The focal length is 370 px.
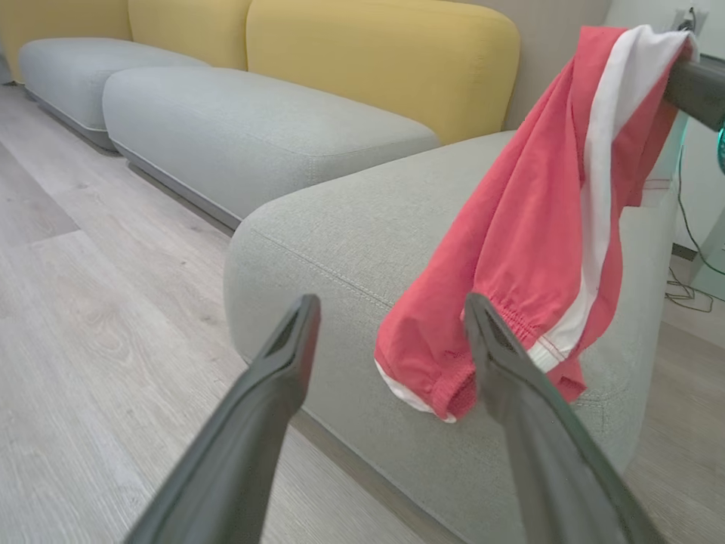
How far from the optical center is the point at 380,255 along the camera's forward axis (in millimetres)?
457

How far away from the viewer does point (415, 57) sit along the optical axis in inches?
44.13

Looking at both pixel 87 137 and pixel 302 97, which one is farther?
pixel 87 137

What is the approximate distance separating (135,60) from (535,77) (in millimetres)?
1543

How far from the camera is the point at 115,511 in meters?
0.534

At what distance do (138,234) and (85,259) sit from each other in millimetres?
156

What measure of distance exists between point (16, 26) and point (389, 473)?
2.935 meters

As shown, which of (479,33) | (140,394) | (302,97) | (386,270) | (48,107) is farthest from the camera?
(48,107)

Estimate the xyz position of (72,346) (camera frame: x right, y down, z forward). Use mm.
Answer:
(-570, 146, 770)

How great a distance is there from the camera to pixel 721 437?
25.86 inches

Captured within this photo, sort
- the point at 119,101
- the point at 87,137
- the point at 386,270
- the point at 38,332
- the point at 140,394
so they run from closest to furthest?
the point at 386,270
the point at 140,394
the point at 38,332
the point at 119,101
the point at 87,137

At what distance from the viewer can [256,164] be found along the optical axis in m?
0.889

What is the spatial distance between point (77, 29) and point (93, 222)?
1786 millimetres

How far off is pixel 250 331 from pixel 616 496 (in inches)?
22.10

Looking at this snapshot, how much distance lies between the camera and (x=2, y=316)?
2.698 feet

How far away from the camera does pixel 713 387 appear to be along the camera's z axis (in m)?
0.765

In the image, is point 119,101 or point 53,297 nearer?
point 53,297

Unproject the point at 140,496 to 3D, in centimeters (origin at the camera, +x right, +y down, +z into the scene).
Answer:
(-31.6, 31.9, 55.3)

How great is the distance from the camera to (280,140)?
862mm

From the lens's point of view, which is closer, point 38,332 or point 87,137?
point 38,332

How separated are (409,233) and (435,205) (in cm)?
9.7

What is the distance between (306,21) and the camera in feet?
4.563

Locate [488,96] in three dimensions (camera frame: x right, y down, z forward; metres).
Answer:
(0.388, -0.549, 1.090)
